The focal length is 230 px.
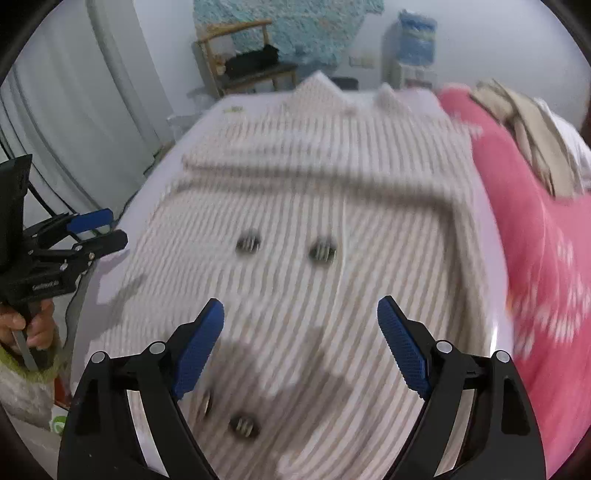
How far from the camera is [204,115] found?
1.554 feet

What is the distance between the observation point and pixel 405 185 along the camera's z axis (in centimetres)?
22.7

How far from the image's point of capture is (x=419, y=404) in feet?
0.45

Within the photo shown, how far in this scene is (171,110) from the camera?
1.09 meters

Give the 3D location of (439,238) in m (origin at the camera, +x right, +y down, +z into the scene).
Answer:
(0.145, -0.008, 0.214)

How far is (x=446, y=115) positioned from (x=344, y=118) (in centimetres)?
23.0

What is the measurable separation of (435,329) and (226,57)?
1741 mm

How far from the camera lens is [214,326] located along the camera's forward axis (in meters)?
0.10

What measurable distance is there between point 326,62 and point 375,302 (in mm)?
1635

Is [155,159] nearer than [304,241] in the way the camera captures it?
No

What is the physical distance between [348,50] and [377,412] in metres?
1.78

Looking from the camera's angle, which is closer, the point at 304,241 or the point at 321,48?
the point at 304,241

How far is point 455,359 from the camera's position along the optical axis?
0.204ft

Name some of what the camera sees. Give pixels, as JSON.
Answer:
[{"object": "pink blanket", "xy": [535, 240]}, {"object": "curtain", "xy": [67, 110]}]

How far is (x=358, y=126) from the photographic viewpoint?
29.5 centimetres

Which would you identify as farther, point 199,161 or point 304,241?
point 199,161

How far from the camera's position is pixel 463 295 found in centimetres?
17.7

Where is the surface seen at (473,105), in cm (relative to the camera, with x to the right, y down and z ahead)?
(36.5, -29.8, 31.8)
